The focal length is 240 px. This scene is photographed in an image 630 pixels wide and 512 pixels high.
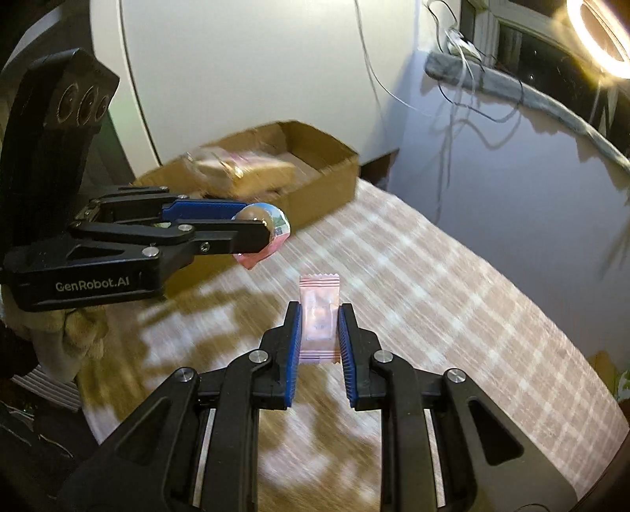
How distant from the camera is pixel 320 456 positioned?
0.404 ft

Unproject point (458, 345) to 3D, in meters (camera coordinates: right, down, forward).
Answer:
(0.123, 0.083, 0.172)

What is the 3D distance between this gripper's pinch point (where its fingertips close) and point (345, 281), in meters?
0.095

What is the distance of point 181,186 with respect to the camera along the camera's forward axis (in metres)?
0.299

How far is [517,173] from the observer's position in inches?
16.15

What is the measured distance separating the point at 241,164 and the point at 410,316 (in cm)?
21.9

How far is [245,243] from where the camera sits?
0.420 feet

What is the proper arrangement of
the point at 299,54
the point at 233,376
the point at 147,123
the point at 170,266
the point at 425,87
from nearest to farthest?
the point at 233,376 → the point at 170,266 → the point at 147,123 → the point at 299,54 → the point at 425,87

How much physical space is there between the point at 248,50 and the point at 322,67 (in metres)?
0.151

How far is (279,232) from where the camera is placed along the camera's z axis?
0.149m

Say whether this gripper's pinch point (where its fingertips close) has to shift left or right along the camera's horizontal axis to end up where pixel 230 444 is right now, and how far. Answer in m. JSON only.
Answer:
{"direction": "left", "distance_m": 0.022}

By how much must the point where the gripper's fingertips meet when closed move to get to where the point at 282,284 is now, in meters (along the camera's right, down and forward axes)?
(-0.032, -0.004, 0.092)

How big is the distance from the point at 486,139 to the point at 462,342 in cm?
52.5

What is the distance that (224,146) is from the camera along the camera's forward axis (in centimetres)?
30.9

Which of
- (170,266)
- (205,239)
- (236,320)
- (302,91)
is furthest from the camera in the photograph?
(302,91)

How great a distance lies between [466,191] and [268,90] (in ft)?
1.804

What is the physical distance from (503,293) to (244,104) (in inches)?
16.78

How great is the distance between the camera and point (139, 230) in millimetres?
86

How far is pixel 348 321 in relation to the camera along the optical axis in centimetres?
10.4

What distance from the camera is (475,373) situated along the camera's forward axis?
0.499 ft

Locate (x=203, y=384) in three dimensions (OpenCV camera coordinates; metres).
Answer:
(-0.038, 0.045, 0.065)

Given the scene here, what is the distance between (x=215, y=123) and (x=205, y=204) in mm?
238

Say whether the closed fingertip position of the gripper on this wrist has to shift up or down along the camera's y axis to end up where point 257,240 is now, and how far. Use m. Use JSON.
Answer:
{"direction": "up", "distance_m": 0.041}

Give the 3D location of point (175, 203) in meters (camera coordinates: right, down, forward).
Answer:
(-0.089, -0.028, 0.132)

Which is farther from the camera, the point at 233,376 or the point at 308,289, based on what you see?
the point at 308,289

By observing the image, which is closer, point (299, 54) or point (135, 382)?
point (135, 382)

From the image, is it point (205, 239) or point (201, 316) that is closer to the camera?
point (205, 239)
